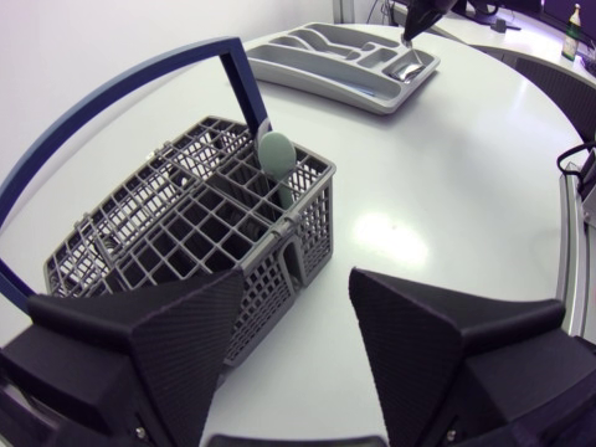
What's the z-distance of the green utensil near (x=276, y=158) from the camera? about 17.4cm
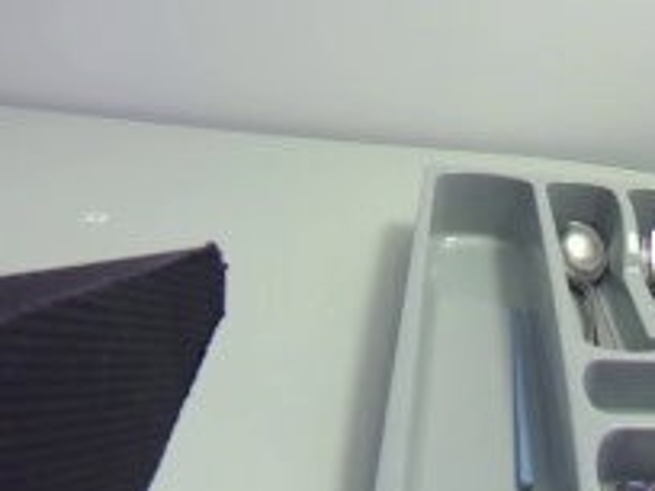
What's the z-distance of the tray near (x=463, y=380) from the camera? about 40.9cm
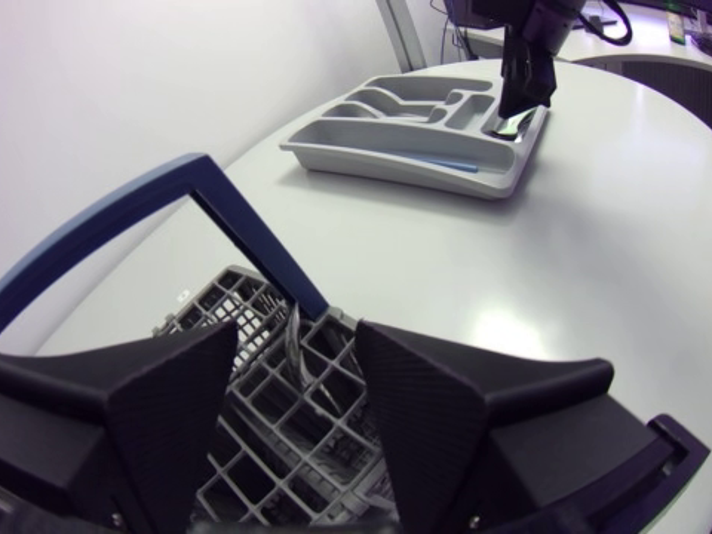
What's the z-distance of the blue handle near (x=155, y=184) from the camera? about 7.9cm
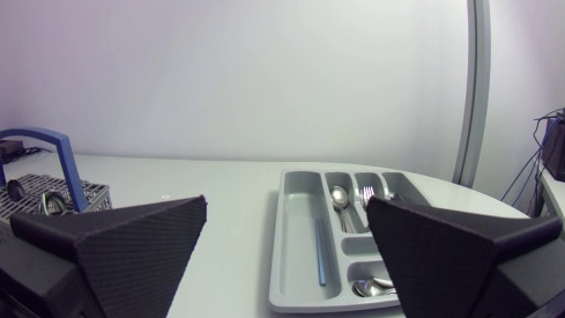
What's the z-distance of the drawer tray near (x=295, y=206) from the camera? about 53.8cm
